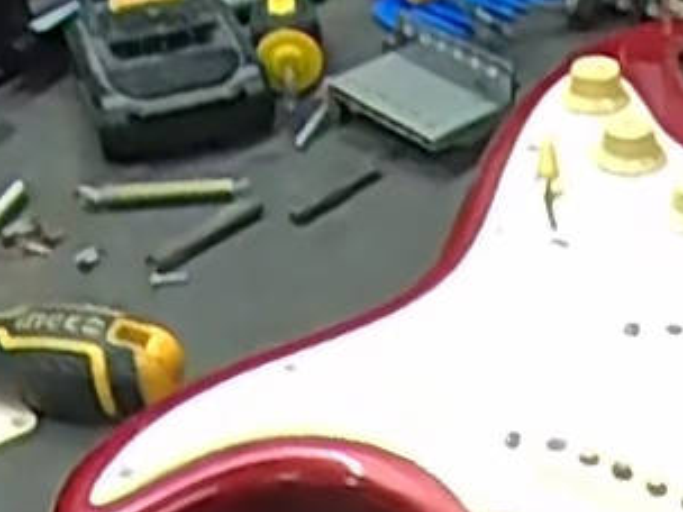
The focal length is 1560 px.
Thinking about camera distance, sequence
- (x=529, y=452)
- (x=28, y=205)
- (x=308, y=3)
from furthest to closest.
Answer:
(x=308, y=3), (x=28, y=205), (x=529, y=452)

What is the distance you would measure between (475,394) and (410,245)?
0.522 ft

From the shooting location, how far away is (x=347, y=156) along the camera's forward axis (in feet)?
2.162

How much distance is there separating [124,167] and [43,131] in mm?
59

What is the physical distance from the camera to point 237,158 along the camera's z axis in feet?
2.158

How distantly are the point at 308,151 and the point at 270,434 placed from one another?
25.2cm

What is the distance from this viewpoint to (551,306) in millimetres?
470

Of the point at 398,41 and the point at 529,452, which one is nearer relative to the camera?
the point at 529,452

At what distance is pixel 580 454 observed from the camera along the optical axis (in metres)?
0.400

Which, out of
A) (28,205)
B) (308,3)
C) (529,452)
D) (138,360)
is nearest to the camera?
(529,452)

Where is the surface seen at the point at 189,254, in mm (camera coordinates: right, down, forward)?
(-58, 0, 599)

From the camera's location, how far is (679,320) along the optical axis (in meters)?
0.448

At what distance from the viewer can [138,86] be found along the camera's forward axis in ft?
2.218

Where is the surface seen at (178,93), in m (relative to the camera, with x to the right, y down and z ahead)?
(-0.070, -0.070, 0.672)

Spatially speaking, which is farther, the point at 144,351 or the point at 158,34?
the point at 158,34

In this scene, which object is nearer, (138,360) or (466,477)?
(466,477)

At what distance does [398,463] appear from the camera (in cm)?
42.0

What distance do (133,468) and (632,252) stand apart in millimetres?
174

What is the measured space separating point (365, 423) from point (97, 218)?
231 millimetres

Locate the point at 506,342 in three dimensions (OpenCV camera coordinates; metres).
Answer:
(0.048, 0.025, 0.454)

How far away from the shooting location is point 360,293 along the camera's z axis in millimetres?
578

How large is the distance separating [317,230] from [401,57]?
11.0cm

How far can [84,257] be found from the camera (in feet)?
1.979
